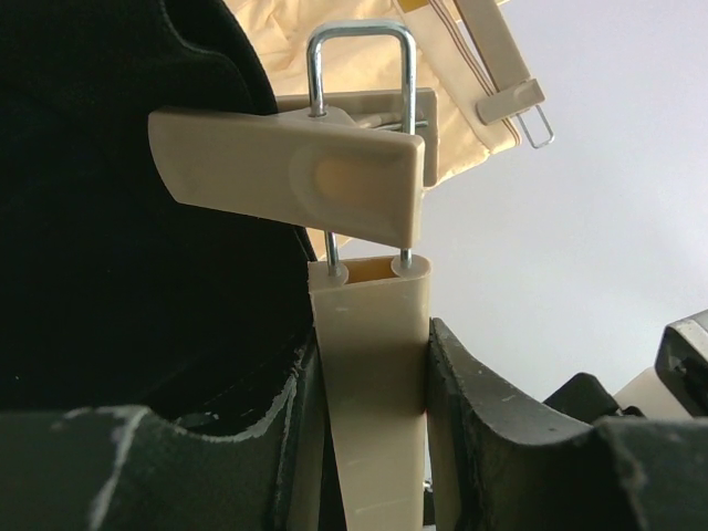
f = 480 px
Does the gap between the lens and the spot at (621, 92) exceed 0.3 m? Answer in JSON.
=> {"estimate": true}
Which sits further from the lens, the spot at (460, 272) or the spot at (21, 479)? Answer in JSON.
=> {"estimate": "spot at (460, 272)"}
Which is at less depth: the spot at (645, 127) or the spot at (408, 201)? Answer in JSON.
=> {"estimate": "spot at (408, 201)"}
What's the depth of the spot at (705, 94) in this frame in meters? Answer in JSON.
=> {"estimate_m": 0.627}
Find the distance between the spot at (583, 172) and the camera. (Unit: meters) Answer in JSON.
=> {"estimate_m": 0.669}
dist the spot at (621, 92) to the spot at (705, 94) in meters? Answer in JSON.
=> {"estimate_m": 0.119}
